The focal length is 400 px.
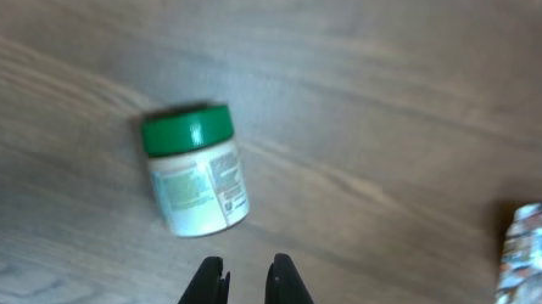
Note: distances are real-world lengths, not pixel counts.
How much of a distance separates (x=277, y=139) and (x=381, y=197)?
0.391 feet

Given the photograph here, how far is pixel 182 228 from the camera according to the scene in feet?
0.883

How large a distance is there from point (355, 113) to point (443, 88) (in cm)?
9.6

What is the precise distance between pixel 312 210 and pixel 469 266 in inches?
7.43

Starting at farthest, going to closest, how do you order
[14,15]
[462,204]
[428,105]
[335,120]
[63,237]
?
[462,204], [428,105], [335,120], [63,237], [14,15]

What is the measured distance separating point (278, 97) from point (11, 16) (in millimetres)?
216

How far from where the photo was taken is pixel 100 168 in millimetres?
302

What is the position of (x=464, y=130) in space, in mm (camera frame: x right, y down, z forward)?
(188, -21, 406)

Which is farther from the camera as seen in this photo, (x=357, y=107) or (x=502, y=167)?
(x=502, y=167)

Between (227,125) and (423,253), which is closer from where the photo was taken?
(227,125)

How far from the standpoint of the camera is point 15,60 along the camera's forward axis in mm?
272

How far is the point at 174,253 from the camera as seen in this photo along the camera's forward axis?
33.1cm

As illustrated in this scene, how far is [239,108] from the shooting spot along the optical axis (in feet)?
1.086

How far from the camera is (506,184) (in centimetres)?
43.1

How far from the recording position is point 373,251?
391 millimetres

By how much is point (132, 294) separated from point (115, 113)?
5.99 inches

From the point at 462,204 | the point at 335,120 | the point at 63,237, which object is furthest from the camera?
the point at 462,204

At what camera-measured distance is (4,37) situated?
0.267m

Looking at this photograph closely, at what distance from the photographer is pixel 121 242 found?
31.5 centimetres

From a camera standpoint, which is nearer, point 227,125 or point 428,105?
point 227,125

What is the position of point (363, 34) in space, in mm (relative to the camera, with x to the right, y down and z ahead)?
(81, -105, 358)

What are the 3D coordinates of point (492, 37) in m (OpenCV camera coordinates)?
(0.214, -0.112, 0.402)

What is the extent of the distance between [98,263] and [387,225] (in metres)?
0.264
